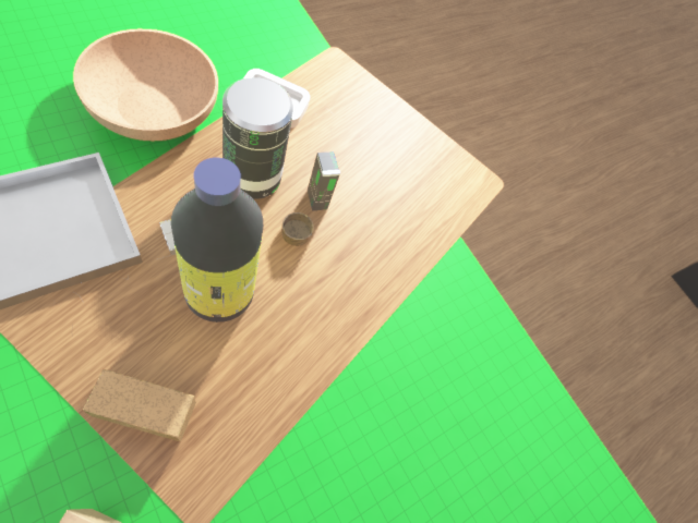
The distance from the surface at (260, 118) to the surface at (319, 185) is 4.0 inches.
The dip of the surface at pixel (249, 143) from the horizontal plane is 90°.
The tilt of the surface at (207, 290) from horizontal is 90°.
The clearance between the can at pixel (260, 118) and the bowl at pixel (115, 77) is 1.6 inches.
